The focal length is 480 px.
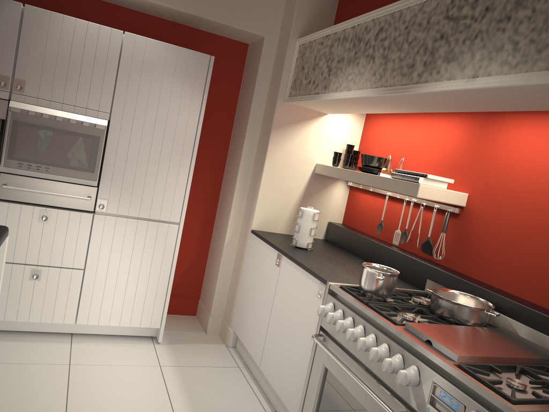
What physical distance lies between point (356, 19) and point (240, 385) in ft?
8.45

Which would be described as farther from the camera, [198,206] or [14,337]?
[198,206]

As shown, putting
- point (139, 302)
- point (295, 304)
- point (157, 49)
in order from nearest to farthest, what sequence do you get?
point (295, 304) < point (157, 49) < point (139, 302)

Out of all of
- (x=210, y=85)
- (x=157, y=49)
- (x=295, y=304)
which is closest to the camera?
(x=295, y=304)

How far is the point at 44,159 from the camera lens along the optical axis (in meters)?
3.22

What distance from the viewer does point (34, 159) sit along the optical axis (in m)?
3.20

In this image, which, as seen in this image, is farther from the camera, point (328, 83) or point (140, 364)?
point (140, 364)

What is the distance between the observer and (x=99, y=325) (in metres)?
3.67

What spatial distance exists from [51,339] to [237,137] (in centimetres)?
219

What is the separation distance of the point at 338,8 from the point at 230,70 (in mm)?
1101

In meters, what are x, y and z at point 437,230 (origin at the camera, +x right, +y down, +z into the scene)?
(1.06, 0.18, 3.10)

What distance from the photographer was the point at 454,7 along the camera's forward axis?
2.14 meters

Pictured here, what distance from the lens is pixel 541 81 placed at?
1648mm

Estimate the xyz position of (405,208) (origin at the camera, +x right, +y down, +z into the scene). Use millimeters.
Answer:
(946, 38, 3433)

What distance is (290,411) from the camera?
2.85 m

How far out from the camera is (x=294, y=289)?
9.97 ft

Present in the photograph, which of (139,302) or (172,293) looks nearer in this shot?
(139,302)

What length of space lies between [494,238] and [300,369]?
1347 mm

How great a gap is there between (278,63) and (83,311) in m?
2.46

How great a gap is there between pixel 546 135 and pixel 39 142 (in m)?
3.08

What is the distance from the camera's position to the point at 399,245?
3.44 meters

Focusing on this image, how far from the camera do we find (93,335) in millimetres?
3684

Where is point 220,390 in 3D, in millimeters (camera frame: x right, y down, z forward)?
(-372, 1279, 3252)
